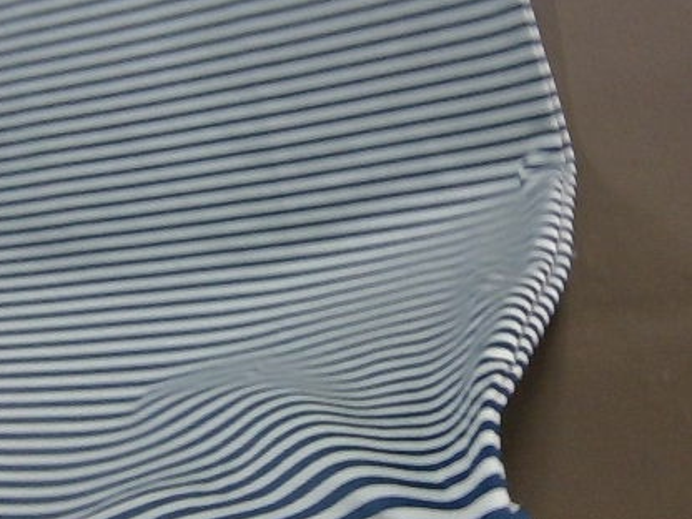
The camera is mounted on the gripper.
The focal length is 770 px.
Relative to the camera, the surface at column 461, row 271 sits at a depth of 0.263 meters.
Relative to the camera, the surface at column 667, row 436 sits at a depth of 0.274 meters.
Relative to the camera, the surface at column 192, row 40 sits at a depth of 0.310 meters.
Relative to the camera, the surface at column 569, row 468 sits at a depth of 0.287 meters.
